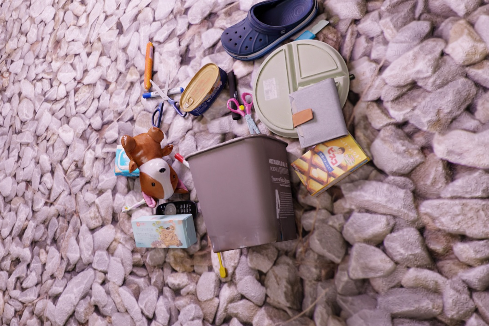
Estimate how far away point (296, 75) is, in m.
0.953
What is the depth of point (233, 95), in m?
1.075
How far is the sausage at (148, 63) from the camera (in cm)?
128.2
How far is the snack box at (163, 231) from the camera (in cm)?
109.6
